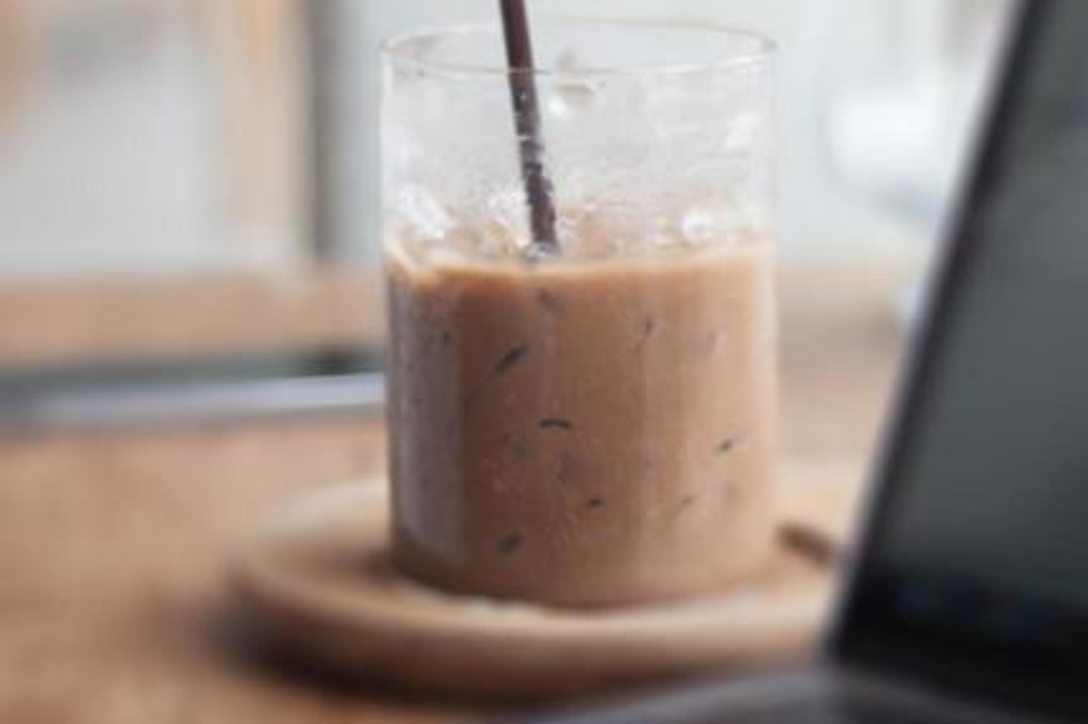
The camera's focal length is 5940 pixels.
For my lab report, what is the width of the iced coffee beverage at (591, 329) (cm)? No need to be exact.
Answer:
8 cm
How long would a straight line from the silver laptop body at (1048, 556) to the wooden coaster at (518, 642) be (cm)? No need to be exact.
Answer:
11 cm
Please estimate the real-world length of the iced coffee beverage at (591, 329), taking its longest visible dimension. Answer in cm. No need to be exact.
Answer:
12 cm
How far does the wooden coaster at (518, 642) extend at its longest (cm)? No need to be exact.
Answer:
12 cm
